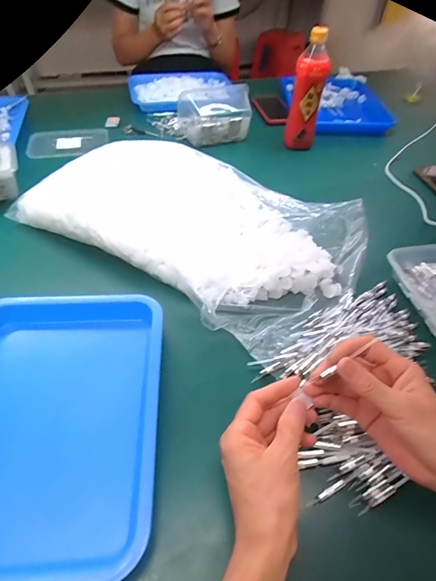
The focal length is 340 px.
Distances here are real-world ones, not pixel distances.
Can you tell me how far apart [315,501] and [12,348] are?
1.205 feet

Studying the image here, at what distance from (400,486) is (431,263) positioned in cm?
32.0

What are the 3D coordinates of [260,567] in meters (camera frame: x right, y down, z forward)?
(0.027, 0.178, 0.221)

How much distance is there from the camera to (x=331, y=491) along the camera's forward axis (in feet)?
1.04

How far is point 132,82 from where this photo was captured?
39.55 inches

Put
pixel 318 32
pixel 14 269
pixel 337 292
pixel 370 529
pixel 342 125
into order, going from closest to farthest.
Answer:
pixel 370 529 → pixel 337 292 → pixel 318 32 → pixel 14 269 → pixel 342 125

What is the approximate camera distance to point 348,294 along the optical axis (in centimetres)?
47.0

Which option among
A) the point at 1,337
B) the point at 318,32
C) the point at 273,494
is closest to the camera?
the point at 273,494

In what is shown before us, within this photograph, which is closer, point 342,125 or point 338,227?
point 338,227

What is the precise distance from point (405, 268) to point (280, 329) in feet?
0.74

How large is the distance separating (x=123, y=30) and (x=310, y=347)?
133.5cm

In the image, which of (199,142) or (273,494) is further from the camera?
(199,142)

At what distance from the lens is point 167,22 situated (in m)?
1.04

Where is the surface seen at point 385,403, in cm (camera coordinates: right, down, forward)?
(13.2, 8.9, 27.0)

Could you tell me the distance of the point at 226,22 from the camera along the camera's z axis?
1241 millimetres

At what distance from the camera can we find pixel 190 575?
0.29 m

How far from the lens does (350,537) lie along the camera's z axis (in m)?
0.30

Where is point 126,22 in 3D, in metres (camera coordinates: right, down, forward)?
(-0.320, -0.934, 1.199)

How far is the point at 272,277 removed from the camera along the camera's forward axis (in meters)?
0.48

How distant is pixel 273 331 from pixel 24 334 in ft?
1.00

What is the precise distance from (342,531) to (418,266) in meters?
0.36

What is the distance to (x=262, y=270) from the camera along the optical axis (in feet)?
1.61
